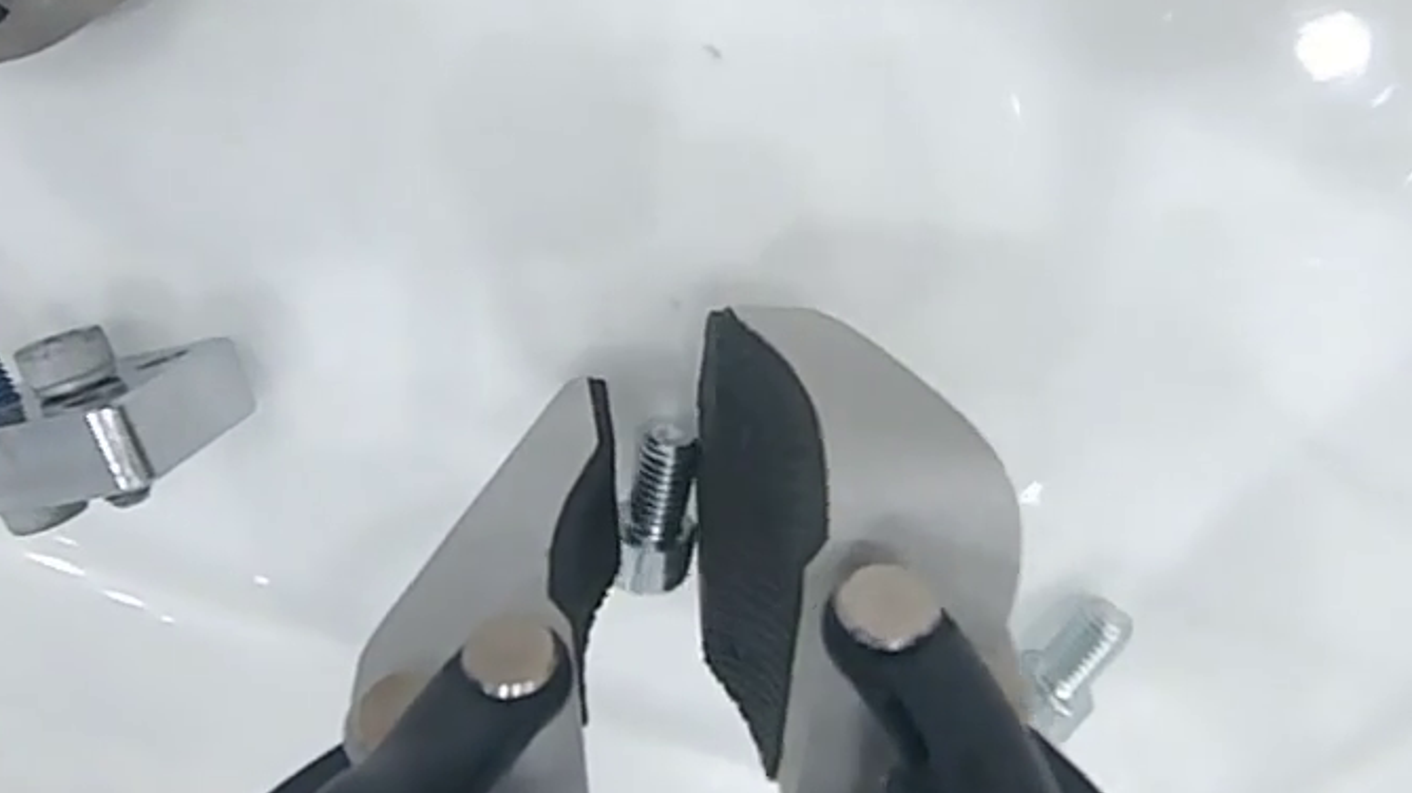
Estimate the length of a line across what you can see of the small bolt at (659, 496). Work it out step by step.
True size ~ 2.4 cm
Edge pixels: (656, 594), (662, 417)
Size in the image = sqrt((662 - 656)**2 + (594 - 417)**2) = 177 px
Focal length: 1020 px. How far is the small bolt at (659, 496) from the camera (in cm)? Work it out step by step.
Depth = focal length * true size / size in the image = 1020 * 2.4 / 177 = 13.8 cm
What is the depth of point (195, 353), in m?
0.13
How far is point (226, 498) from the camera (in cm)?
15.3
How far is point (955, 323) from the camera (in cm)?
12.5
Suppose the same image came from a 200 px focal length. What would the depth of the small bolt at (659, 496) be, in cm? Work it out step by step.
Depth = focal length * true size / size in the image = 200 * 2.4 / 177 = 2.7 cm
